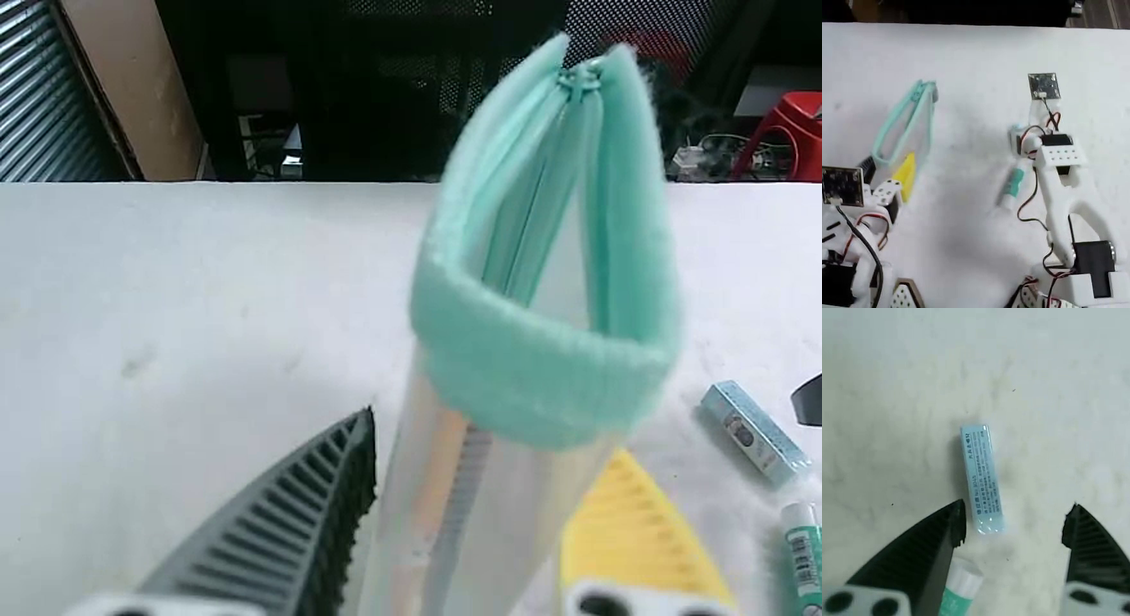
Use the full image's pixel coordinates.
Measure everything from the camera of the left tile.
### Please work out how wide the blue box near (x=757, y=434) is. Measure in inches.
0.8 inches.

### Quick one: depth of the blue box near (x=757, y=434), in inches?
11.5 inches.

